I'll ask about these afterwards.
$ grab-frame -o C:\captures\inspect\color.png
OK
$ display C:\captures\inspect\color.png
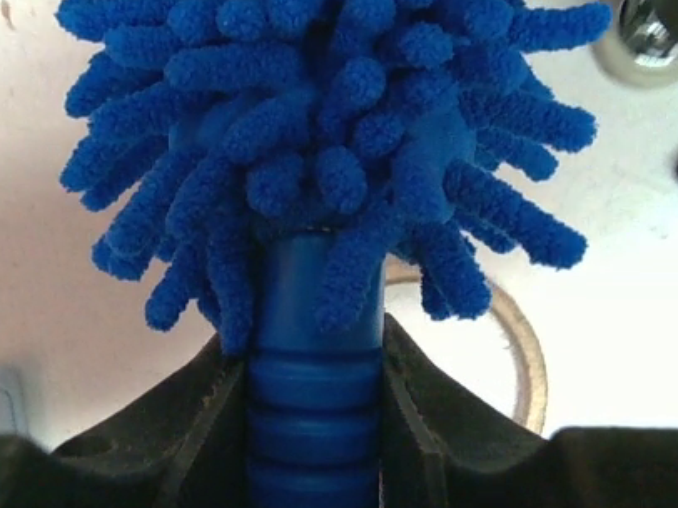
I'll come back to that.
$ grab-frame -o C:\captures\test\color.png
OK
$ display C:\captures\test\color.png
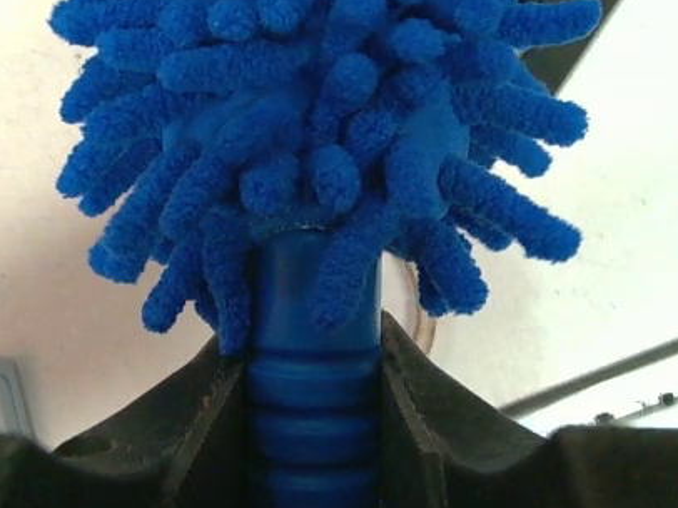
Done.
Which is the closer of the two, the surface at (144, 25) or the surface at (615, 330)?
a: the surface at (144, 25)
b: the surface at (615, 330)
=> a: the surface at (144, 25)
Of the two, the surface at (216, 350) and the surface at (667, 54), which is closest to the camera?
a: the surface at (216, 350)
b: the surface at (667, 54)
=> a: the surface at (216, 350)
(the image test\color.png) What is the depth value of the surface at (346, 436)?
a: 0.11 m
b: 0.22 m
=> a: 0.11 m
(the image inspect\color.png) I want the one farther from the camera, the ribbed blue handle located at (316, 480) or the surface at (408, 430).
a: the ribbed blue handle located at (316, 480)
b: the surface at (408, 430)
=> a: the ribbed blue handle located at (316, 480)
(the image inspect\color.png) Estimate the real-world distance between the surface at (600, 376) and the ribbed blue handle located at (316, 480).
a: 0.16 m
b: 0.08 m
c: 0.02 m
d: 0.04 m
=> a: 0.16 m
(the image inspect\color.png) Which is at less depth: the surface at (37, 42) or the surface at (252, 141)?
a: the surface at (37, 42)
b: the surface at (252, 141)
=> b: the surface at (252, 141)
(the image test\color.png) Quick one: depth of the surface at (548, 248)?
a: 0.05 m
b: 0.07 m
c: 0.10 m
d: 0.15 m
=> c: 0.10 m
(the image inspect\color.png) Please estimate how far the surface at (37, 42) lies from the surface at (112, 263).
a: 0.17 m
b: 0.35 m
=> a: 0.17 m
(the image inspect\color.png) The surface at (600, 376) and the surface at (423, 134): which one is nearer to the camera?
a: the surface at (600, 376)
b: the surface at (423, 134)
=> b: the surface at (423, 134)
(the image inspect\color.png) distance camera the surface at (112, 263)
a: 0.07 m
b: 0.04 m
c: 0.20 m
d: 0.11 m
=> d: 0.11 m
